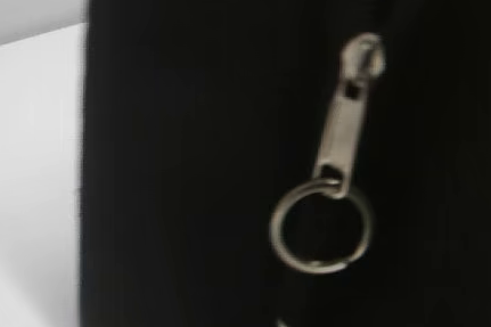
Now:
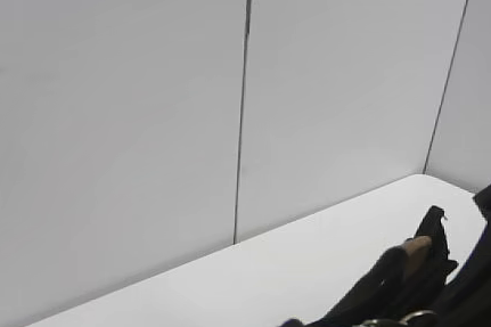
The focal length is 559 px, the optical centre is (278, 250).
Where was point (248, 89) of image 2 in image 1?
out of view
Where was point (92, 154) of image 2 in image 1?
out of view
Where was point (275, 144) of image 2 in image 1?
out of view
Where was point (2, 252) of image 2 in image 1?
out of view
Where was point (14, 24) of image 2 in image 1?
out of view
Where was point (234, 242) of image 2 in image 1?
out of view
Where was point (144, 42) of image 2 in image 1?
out of view
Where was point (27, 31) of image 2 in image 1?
out of view
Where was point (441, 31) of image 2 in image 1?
out of view
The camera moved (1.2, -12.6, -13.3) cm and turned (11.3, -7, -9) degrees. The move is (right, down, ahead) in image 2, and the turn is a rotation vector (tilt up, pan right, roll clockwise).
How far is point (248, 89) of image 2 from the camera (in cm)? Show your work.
Match in image 1: out of view, so can't triangulate
Depth: about 58.2 cm
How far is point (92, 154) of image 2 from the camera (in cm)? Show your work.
Match in image 1: out of view, so can't triangulate
Depth: about 49.4 cm
